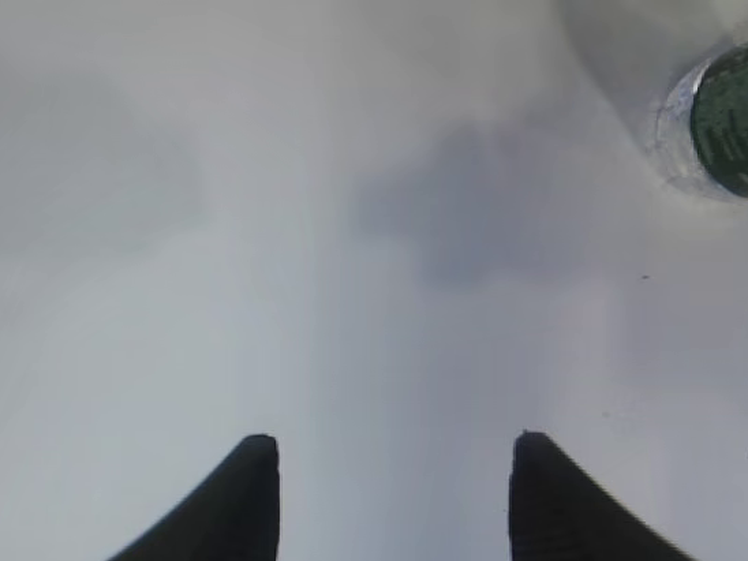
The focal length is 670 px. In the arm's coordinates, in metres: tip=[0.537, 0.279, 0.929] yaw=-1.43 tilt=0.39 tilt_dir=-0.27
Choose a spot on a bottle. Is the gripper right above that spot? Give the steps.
Bottle: at (736, 135)
Going straight down, the gripper lands at: (329, 378)
Error right in the picture ≈ 0.137 m
Error up in the picture ≈ 0.092 m
Picture right, in the arm's axes = (cos(yaw), sin(yaw)) = (cos(-1.43), sin(-1.43)) = (0.140, -0.990)
Picture up, in the arm's axes = (-sin(yaw), cos(yaw)) = (0.990, 0.140)
Move = error right × picture right + error up × picture up = 0.137 × (0.140, -0.990) + 0.092 × (0.990, 0.140) = (0.110, -0.123) m
Target = tip + move = (0.537, 0.279) + (0.110, -0.123) = (0.647, 0.156) m
Distance to move = √(0.110² + (-0.123)²) = 0.165 m
Lined up (within 0.02 m)? 0.165 ≥ 0.02, so no
